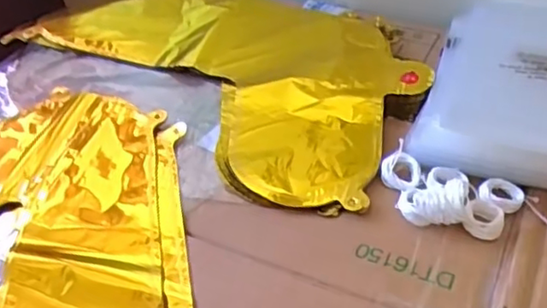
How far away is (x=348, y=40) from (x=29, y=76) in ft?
1.018

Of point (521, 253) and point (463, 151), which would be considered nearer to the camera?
point (521, 253)

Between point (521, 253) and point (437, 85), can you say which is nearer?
point (521, 253)

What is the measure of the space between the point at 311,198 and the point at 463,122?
0.426 ft

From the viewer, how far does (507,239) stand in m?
0.411

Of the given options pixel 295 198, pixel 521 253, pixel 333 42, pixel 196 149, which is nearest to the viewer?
pixel 521 253

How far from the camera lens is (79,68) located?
2.040 feet

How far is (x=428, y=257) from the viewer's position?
40.7 cm

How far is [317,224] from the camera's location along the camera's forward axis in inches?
17.14

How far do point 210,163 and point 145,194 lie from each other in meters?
0.054

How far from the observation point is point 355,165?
1.522ft

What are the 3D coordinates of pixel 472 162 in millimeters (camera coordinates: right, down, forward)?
(143, 6, 453)

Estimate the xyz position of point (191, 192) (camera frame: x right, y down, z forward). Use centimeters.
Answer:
(-6.1, 2.8, 46.8)

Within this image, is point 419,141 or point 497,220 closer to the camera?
point 497,220

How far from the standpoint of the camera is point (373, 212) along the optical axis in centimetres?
43.8

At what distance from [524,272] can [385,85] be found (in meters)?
0.195

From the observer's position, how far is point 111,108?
0.539m

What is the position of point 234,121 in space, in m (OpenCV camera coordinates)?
(-0.032, -0.027, 0.520)

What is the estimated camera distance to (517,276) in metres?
0.390

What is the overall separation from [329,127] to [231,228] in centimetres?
11.9

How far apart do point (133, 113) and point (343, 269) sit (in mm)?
237

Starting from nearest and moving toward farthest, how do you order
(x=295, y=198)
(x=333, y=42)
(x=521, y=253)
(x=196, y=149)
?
(x=521, y=253), (x=295, y=198), (x=196, y=149), (x=333, y=42)

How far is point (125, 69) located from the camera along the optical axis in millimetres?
614
